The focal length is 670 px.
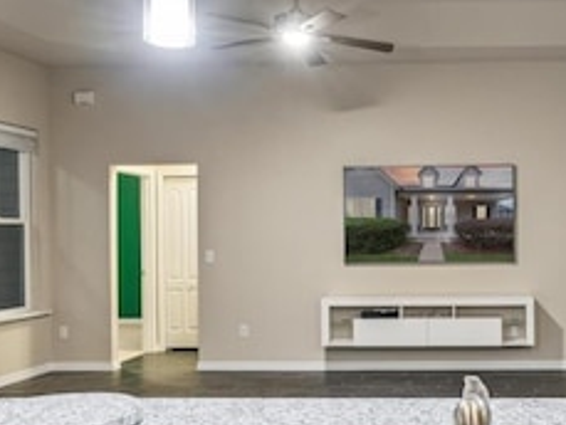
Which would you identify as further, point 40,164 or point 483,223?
point 40,164

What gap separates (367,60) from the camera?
5986 mm

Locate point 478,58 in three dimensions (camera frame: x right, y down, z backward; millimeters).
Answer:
(1742, -1370, -5775)

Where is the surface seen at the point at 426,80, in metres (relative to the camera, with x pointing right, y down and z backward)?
(1.33, -1.20, -6.03)

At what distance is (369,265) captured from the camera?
619 centimetres

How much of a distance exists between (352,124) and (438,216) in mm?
1148

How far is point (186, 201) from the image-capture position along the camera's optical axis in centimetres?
828

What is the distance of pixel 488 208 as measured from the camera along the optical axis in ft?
19.2

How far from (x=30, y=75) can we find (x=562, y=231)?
4.90m

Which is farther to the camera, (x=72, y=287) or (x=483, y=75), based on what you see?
(x=72, y=287)

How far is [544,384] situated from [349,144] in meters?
2.75

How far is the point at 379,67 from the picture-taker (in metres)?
6.13

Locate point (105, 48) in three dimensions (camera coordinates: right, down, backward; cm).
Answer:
(-136, -135, -626)

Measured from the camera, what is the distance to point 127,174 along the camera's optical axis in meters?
8.16

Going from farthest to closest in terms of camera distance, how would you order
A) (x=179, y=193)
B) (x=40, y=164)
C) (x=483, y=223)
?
1. (x=179, y=193)
2. (x=40, y=164)
3. (x=483, y=223)

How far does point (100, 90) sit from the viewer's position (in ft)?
22.8

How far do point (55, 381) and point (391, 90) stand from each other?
3878 millimetres

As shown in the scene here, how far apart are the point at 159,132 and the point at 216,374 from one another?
2.28 m

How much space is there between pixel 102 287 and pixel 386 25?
3.58 meters

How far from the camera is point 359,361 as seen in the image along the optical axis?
6.19m

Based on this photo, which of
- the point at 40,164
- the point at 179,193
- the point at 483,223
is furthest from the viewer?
the point at 179,193

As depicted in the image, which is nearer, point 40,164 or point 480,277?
point 480,277

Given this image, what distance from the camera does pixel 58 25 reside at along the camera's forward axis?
19.6 feet
